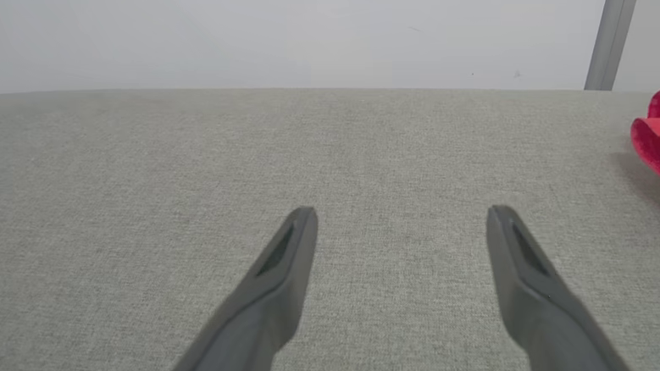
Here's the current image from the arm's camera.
**Question:** Camera distance of the surface at (x=294, y=61)?
A. 60 centimetres
B. 100 centimetres
**Answer:** A. 60 centimetres

**Question:** How far is the surface at (x=594, y=73) from the surface at (x=219, y=368)?
A. 68 centimetres
B. 125 centimetres
**Answer:** A. 68 centimetres

**Question:** What distance separates the surface at (x=559, y=189) from the camera?
A. 26 centimetres
B. 15 centimetres
C. 45 centimetres
**Answer:** A. 26 centimetres

